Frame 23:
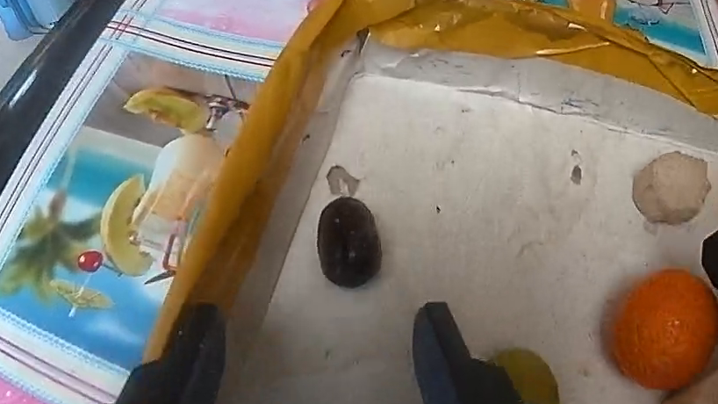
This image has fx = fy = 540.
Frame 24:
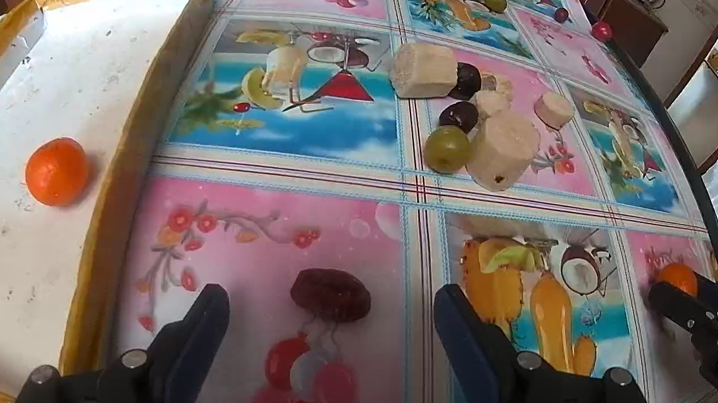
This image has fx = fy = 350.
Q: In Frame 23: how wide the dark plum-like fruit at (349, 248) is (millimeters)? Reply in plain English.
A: The real-world width of the dark plum-like fruit at (349, 248) is close to 18 millimetres.
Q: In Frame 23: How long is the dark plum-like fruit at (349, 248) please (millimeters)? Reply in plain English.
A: The estimate for the length of the dark plum-like fruit at (349, 248) is 27 millimetres.
